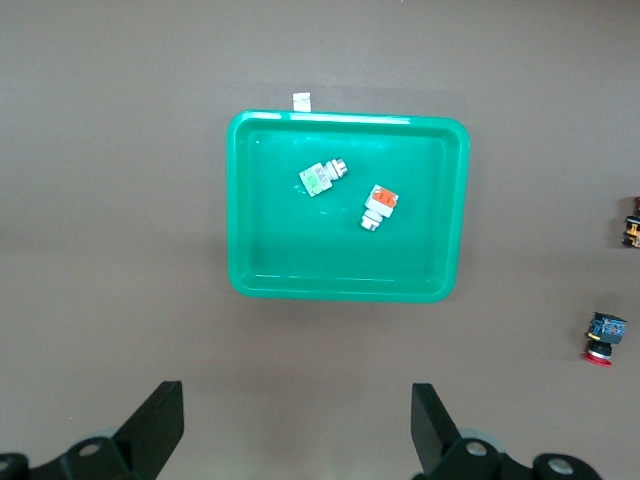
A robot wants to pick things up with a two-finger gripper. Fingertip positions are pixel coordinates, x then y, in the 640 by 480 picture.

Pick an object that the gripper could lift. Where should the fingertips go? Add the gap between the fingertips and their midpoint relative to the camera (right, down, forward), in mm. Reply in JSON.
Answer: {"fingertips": [[358, 199], [392, 216]], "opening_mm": 56, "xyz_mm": [76, -52, 563]}

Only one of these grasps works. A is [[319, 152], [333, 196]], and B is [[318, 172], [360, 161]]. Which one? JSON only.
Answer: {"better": "A", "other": "finger_hits_object"}

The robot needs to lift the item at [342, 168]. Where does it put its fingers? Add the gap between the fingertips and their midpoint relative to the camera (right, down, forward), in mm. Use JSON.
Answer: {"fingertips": [[314, 156], [334, 192]], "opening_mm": 57, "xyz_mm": [2, -99, 553]}

